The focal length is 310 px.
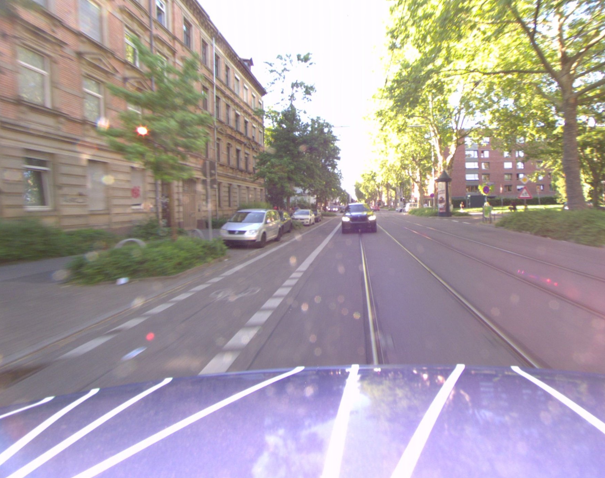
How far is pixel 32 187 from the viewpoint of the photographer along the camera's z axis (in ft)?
42.1

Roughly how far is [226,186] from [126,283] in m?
19.7

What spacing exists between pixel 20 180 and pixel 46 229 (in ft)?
7.44

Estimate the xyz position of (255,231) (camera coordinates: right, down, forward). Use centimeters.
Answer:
(-173, -36, 1323)

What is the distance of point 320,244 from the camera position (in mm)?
14159

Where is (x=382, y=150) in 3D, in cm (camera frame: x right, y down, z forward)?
(1281, -1390, 4630)

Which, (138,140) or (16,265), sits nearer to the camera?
(138,140)

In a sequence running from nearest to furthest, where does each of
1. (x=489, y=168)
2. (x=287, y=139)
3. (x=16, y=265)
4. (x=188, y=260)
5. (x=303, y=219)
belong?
(x=188, y=260) → (x=16, y=265) → (x=287, y=139) → (x=303, y=219) → (x=489, y=168)

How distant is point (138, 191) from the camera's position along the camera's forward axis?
17270mm

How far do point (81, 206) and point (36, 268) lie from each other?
14.6 ft

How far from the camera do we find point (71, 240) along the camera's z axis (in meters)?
12.0

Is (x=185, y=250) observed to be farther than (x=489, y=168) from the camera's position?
No

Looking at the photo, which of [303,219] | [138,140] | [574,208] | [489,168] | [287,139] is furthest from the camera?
[489,168]

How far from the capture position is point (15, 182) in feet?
37.7

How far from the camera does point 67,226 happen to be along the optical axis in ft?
43.6

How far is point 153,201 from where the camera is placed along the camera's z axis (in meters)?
18.0

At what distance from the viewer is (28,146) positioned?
11.8 m

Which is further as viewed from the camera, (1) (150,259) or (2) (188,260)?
(2) (188,260)

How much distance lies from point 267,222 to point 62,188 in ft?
24.2

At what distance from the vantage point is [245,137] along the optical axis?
3091 centimetres

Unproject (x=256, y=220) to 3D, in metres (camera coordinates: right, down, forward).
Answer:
(-2.10, -0.99, 16.05)

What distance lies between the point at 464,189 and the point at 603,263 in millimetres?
75257

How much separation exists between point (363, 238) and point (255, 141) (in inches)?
847
